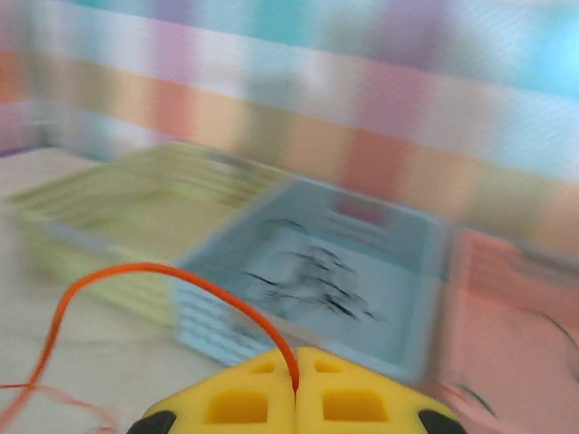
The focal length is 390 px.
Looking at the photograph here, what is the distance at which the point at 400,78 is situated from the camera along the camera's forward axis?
0.493 meters

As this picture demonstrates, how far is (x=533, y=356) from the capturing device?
0.410 metres

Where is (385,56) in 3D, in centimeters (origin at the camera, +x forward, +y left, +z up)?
(49.1, -12.1, 20.3)

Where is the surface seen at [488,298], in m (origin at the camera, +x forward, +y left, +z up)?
(0.487, -0.253, -0.103)

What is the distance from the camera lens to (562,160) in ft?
1.492

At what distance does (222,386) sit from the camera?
72mm

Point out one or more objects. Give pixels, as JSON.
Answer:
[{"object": "orange strand", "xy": [136, 268]}]

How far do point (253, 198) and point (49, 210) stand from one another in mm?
271

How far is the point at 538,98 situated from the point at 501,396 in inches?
12.92

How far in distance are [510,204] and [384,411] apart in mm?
507

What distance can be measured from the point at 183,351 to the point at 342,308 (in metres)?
0.178

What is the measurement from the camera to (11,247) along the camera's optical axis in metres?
0.449

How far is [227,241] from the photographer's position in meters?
0.403

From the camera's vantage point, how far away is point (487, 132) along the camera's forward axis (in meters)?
0.476

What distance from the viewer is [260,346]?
308 millimetres

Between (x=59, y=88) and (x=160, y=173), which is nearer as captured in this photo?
(x=160, y=173)

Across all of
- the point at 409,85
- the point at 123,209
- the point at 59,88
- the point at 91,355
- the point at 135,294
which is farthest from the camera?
the point at 59,88

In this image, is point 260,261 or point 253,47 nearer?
point 260,261
